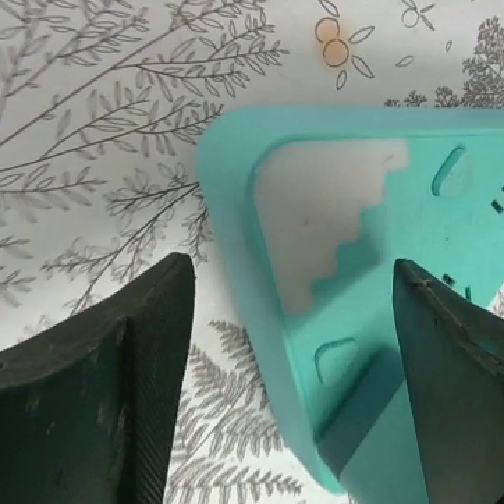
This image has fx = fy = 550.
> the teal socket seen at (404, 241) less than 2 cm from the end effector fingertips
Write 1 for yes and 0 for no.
0
